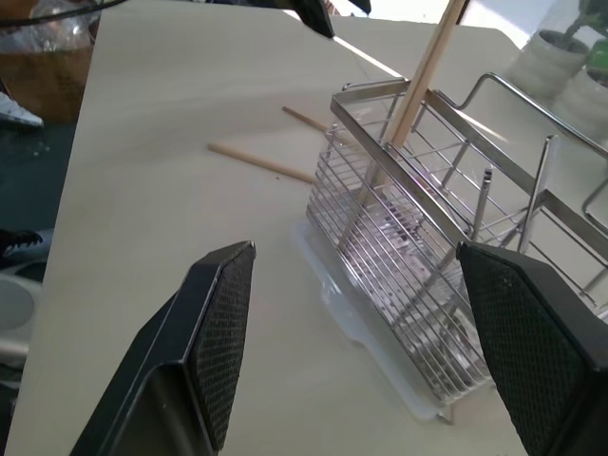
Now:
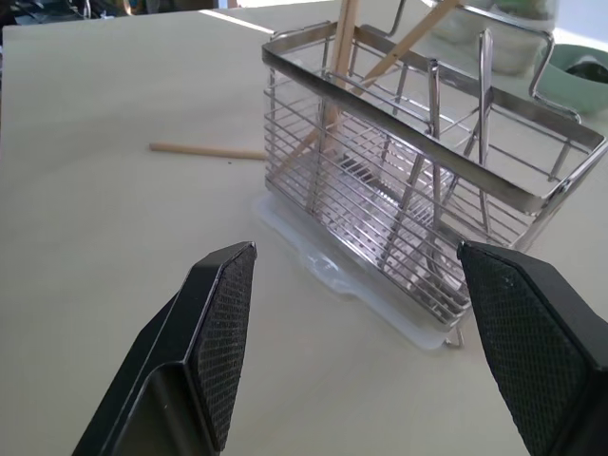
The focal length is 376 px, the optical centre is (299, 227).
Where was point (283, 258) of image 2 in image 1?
[305, 290]
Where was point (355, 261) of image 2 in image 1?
[370, 310]
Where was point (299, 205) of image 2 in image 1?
[332, 243]
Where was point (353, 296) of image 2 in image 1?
[361, 345]
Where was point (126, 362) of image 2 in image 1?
on the gripper
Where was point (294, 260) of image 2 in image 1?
[315, 295]
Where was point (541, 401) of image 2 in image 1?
on the gripper
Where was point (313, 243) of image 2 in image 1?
[337, 282]
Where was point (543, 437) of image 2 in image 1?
on the gripper
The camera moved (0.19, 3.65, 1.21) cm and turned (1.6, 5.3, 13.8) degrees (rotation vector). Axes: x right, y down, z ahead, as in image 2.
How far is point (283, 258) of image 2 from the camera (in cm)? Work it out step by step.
In image 1: (305, 290)
Lens distortion: small
With the camera's turn undone = (305, 290) rotated by (-1.6, -5.3, -13.8) degrees = (287, 302)
Shift in y = 302 − 258 = 44 px
Pixels from centre = 302 − 227 = 75 px
Depth = (focal length × move down − pixels from centre × move ahead) / shift = (376 × 3.65 − 75 × 1.21) / 44 = (1372.4 − 90.75) / 44 = 1281.65 / 44 = 29.1 cm
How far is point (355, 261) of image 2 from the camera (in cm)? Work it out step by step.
In image 1: (370, 310)
Lens distortion: small
With the camera's turn undone = (370, 310) rotated by (-1.6, -5.3, -13.8) degrees = (354, 305)
Shift in y = 305 − 261 = 44 px
Pixels from centre = 305 − 227 = 78 px
Depth = (focal length × move down − pixels from centre × move ahead) / shift = (376 × 3.65 − 78 × 1.21) / 44 = (1372.4 − 94.38) / 44 = 1278.02 / 44 = 29.0 cm
